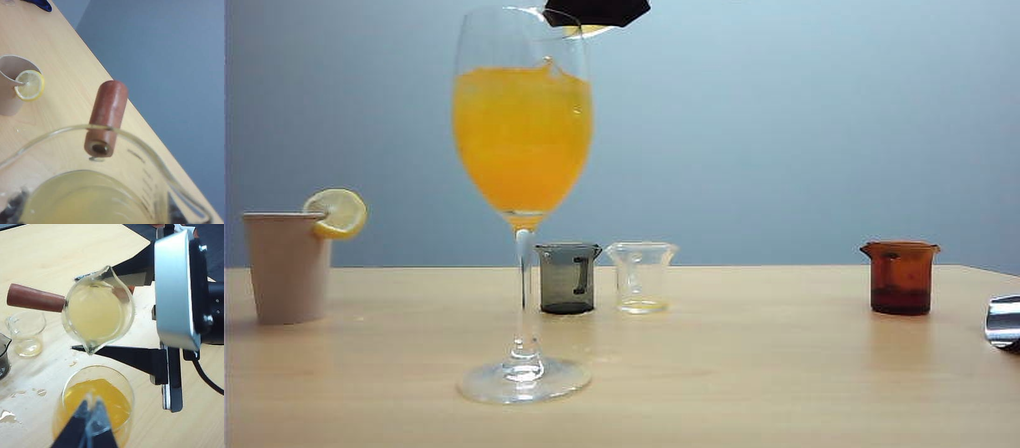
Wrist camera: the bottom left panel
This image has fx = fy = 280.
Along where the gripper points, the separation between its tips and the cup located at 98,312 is 14 cm.
